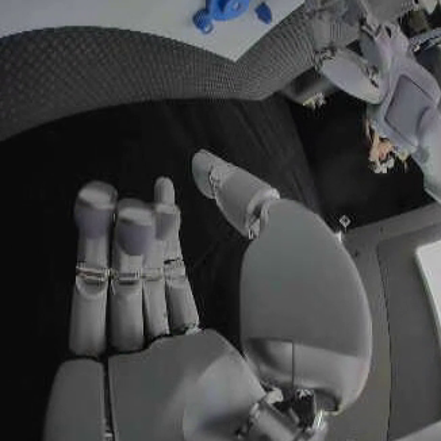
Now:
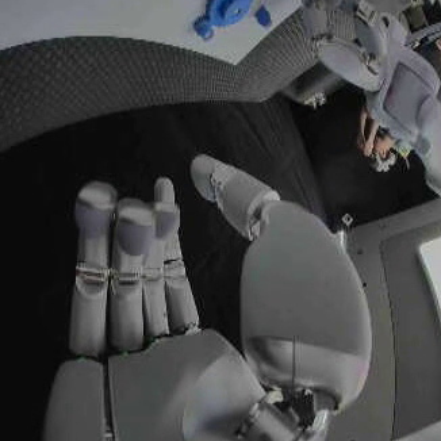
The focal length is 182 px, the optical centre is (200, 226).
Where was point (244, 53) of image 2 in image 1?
[243, 49]
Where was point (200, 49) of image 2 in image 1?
[200, 43]
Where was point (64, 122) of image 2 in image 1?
[60, 115]
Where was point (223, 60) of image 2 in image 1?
[223, 55]
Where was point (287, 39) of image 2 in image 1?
[288, 38]
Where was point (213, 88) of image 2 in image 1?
[212, 84]
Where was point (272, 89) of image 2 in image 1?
[271, 88]
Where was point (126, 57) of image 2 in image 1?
[124, 49]
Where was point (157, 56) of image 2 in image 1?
[156, 49]
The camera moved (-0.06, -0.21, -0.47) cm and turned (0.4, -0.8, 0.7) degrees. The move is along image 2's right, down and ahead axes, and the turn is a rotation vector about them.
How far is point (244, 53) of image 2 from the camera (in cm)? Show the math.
Match in image 1: (243, 49)
Lens distortion: too large to triangulate
Depth by eye ≈ 28.6 cm
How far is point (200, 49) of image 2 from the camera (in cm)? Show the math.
Match in image 1: (200, 43)
Lens distortion: small
With the camera's turn undone = (200, 43) rotated by (-0.4, 0.8, -0.7) degrees = (200, 46)
Parallax in y = 46 - 49 = -3 px, too small to triangulate
Depth by eye ≈ 22.4 cm
